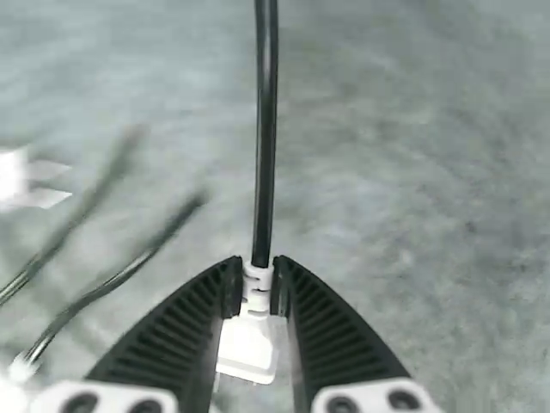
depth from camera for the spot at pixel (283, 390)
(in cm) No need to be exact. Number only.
20

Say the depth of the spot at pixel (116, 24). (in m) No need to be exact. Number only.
0.15

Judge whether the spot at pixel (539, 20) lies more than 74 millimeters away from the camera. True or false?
true

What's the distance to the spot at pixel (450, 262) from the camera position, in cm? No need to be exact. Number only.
17

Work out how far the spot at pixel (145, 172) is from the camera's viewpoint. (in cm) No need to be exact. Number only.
17

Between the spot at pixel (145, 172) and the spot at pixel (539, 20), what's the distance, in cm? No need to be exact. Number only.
16

